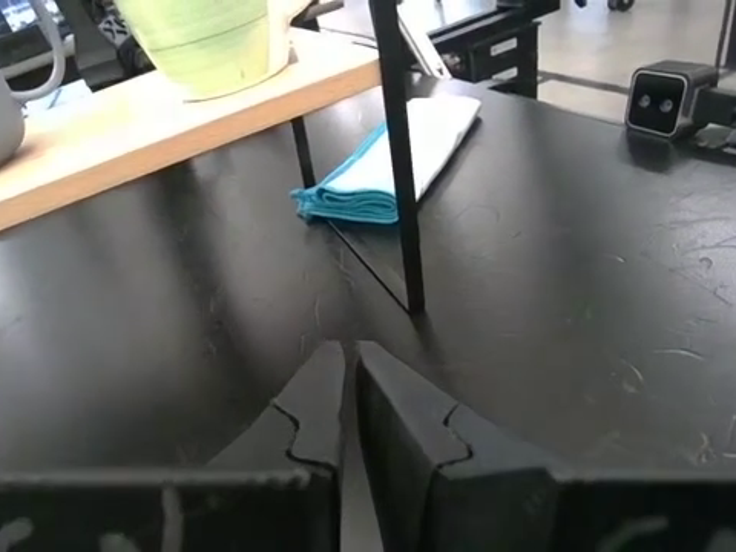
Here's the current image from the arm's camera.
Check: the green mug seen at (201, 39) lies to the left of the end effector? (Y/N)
Y
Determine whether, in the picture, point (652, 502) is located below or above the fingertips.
Below
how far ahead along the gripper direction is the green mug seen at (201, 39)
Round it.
Around 14 centimeters
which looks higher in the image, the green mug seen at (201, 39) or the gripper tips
The green mug seen at (201, 39)
